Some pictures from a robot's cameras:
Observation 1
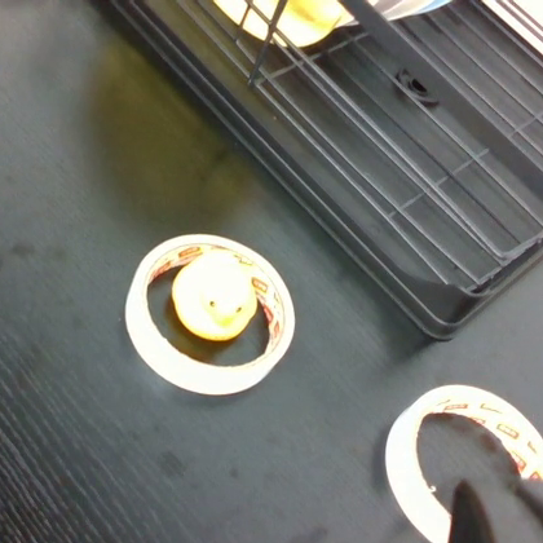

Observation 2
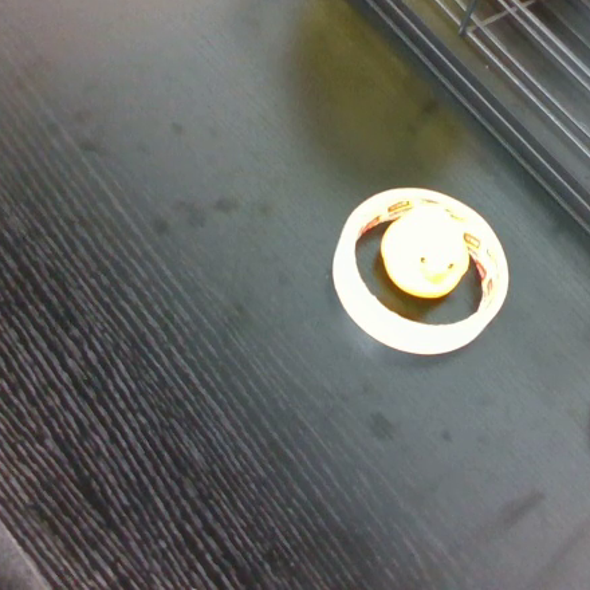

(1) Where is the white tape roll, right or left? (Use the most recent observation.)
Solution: right
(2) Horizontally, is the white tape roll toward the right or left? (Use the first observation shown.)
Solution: left
